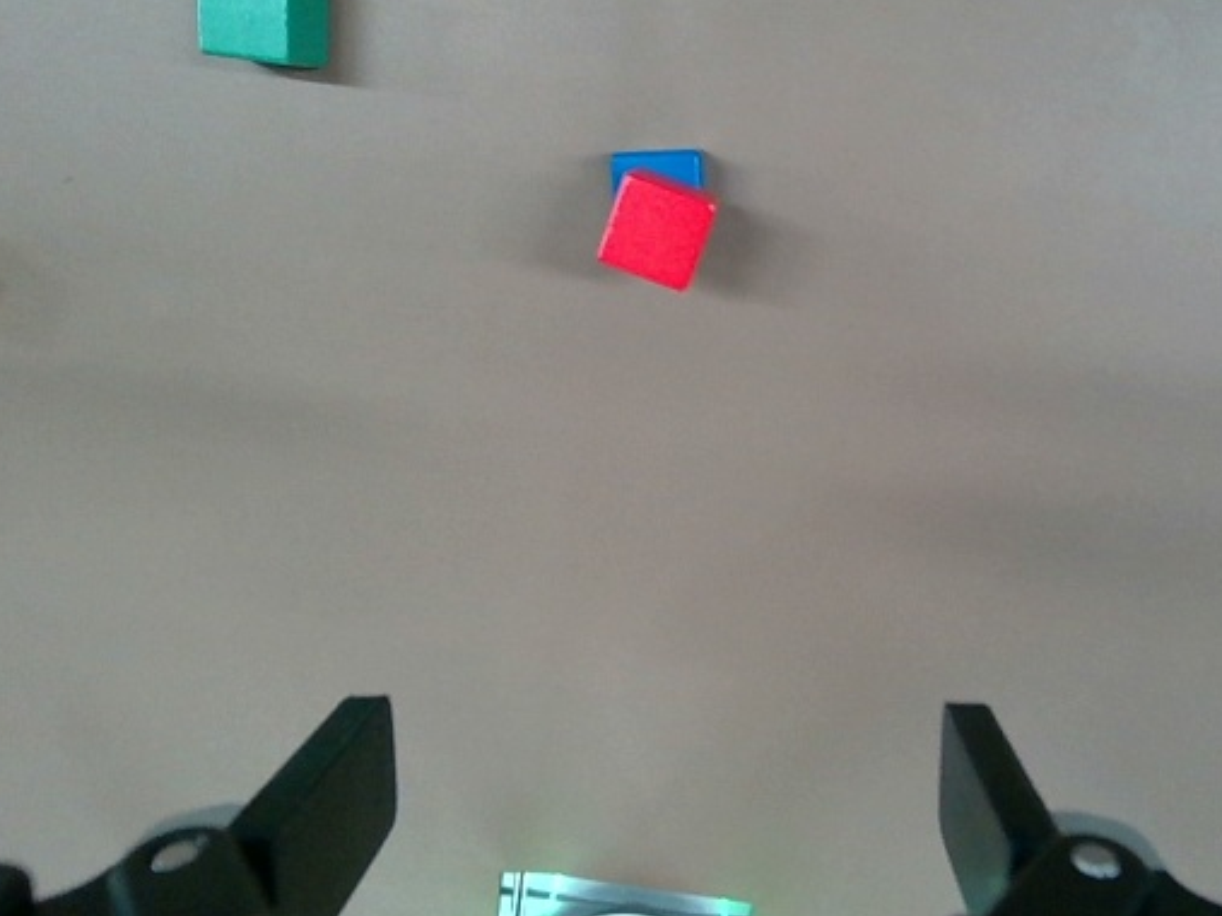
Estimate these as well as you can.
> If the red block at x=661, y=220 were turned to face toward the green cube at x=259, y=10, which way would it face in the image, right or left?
left
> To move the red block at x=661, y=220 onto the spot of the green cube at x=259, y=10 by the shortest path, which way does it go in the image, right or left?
left
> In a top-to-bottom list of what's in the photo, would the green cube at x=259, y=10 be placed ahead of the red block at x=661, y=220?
yes
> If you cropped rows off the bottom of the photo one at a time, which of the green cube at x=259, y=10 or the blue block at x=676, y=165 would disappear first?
the blue block
